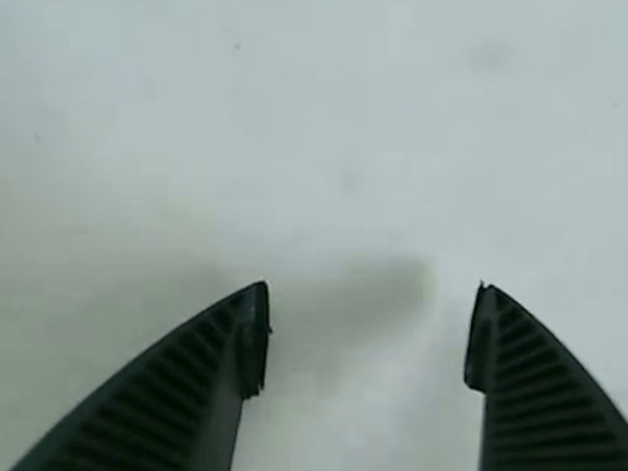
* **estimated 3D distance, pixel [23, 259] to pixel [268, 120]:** 2.2 inches
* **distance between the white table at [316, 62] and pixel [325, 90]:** 0.2 inches
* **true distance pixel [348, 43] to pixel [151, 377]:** 2.8 inches
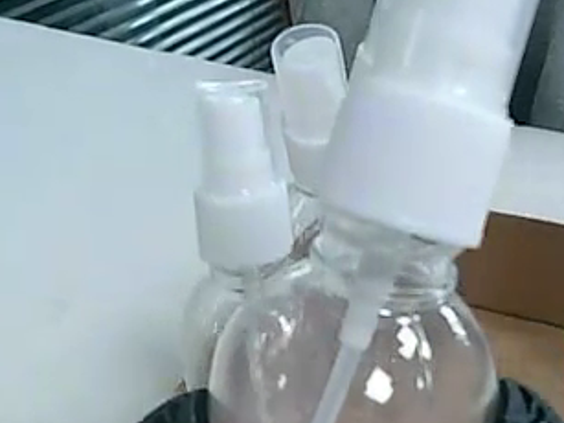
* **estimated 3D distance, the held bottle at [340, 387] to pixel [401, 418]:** 0.4 inches
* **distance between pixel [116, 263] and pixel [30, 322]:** 2.1 inches
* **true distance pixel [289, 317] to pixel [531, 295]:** 10.5 inches
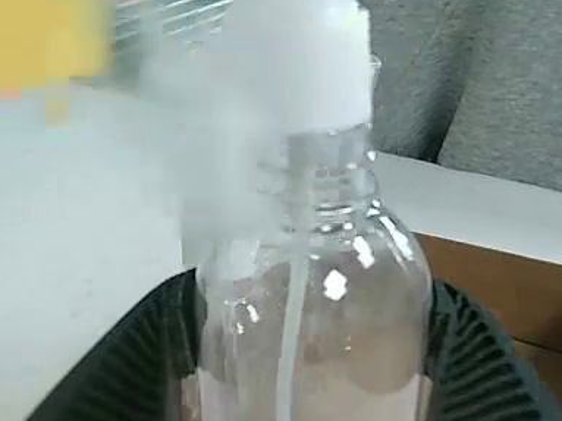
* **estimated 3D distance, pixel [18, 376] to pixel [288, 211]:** 11.5 inches
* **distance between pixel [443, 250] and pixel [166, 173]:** 11.0 inches
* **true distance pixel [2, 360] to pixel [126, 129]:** 11.2 inches
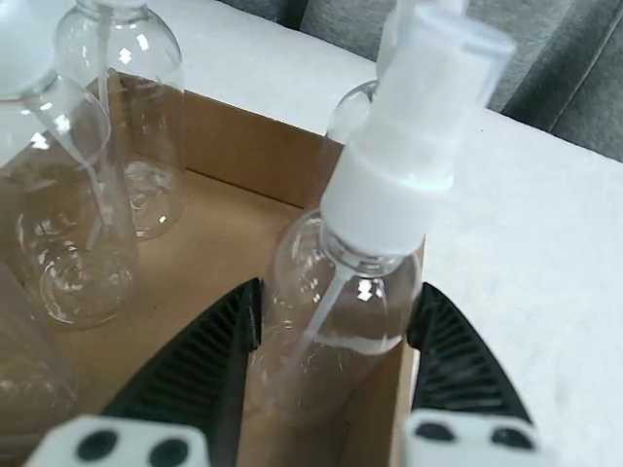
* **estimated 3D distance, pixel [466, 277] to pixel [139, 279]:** 6.8 inches
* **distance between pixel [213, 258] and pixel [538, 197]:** 8.7 inches
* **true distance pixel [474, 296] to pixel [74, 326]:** 7.7 inches
